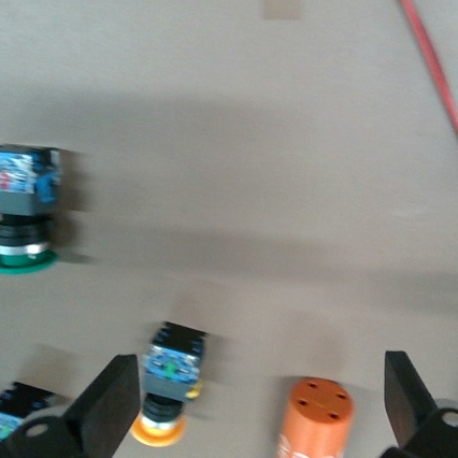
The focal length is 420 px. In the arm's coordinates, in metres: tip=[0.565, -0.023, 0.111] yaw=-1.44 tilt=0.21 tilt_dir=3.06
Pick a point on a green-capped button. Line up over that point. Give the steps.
Green-capped button: at (16, 212)
Going straight down, the gripper lands at: (282, 245)
Error right in the picture ≈ -0.160 m
Error up in the picture ≈ 0.032 m
Picture right, in the arm's axes = (cos(yaw), sin(yaw)) = (cos(-1.44), sin(-1.44)) = (0.130, -0.991)
Picture up, in the arm's axes = (-sin(yaw), cos(yaw)) = (0.991, 0.130)
Move = error right × picture right + error up × picture up = -0.160 × (0.130, -0.991) + 0.032 × (0.991, 0.130) = (0.011, 0.163) m
New position = tip + move = (0.565, -0.023) + (0.011, 0.163) = (0.576, 0.140) m
Length of the move = √(0.011² + 0.163²) = 0.163 m
Lined up before moving (within 0.02 m)? 0.163 ≥ 0.02, so no
